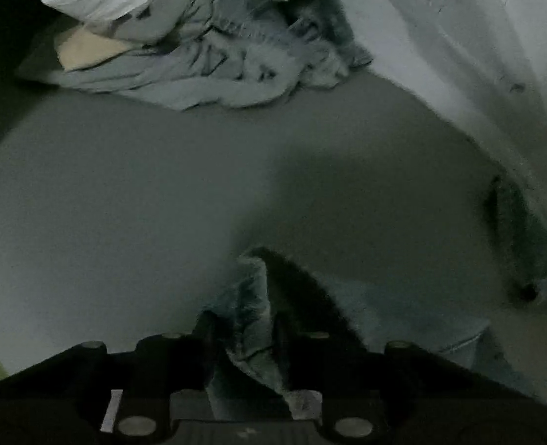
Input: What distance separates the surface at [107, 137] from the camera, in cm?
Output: ~36.0 cm
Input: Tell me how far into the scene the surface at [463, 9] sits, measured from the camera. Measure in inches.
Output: ~19.4 in
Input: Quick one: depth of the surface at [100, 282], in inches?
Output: ~10.6 in
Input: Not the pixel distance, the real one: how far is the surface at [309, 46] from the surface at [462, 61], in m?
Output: ~0.293 m
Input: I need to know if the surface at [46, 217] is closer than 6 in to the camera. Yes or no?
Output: No
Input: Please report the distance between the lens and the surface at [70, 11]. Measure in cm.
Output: ~31.1 cm
